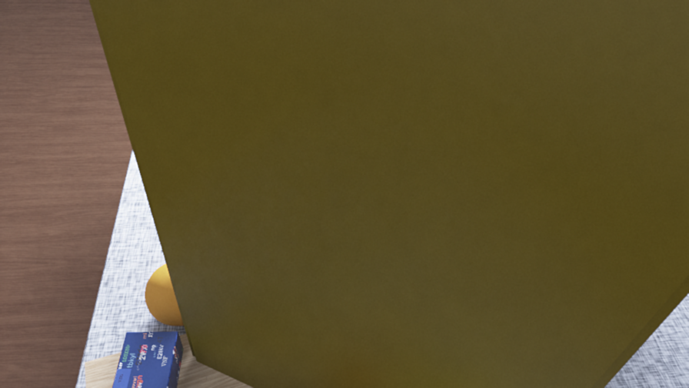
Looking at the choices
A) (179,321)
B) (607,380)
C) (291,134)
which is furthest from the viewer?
(179,321)

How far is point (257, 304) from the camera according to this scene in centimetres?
43.3

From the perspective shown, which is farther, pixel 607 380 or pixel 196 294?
pixel 196 294

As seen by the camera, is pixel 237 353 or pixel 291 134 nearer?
pixel 291 134

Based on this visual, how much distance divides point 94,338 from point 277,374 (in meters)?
0.216

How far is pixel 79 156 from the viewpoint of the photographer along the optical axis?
1757 millimetres

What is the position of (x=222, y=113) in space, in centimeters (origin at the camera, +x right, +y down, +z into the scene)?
(-6.7, -4.4, 30.3)

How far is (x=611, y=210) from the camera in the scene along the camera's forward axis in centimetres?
24.2

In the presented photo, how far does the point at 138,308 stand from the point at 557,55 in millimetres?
539

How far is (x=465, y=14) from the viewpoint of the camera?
210 millimetres

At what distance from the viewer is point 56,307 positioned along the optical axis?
1375mm

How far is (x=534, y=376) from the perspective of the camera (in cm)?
34.6

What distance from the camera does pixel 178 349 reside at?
21.85 inches

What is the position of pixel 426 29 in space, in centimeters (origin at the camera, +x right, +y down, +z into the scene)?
(3.3, -6.6, 22.1)

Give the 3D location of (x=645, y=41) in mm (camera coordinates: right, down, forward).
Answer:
(105, -53, 191)

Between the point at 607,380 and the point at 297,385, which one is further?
the point at 297,385

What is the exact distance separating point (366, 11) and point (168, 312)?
1.400 ft

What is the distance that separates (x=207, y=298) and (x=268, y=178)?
0.602ft

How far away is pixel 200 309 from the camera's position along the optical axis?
1.581 ft

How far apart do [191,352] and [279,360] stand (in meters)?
0.139

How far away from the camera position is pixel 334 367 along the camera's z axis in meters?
0.451

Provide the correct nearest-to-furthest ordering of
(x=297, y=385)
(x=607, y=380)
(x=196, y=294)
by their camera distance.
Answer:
(x=607, y=380) → (x=196, y=294) → (x=297, y=385)

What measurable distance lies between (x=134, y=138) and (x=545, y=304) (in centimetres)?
26.8
